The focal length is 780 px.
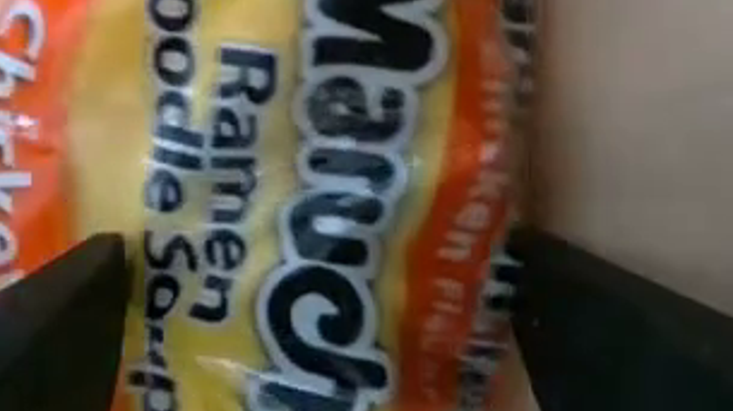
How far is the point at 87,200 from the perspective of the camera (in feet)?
0.325

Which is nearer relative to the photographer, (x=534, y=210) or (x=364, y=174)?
(x=364, y=174)

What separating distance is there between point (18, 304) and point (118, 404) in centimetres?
2.8

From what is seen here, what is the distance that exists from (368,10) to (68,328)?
47mm

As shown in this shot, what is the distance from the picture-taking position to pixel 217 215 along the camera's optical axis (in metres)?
0.094

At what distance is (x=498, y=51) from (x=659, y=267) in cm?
3.5

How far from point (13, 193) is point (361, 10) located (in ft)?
0.178

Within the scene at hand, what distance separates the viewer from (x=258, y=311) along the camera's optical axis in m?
0.093

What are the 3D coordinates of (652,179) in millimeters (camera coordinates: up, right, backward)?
(4, 36, -104)

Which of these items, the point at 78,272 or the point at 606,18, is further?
the point at 606,18

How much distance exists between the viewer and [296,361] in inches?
3.66

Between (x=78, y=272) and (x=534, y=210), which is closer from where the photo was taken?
(x=78, y=272)

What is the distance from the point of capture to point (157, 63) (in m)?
0.093

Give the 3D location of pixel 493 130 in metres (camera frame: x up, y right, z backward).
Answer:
(0.009, 0.014, -0.092)

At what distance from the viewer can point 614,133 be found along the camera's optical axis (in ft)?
0.348

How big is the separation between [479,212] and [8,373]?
5.4cm

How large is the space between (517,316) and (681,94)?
0.119ft

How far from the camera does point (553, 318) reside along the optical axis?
0.107 meters

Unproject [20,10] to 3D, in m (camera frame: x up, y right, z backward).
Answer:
(0.026, -0.047, -0.099)

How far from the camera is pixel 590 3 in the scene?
0.348 feet

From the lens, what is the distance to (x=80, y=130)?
0.321 feet
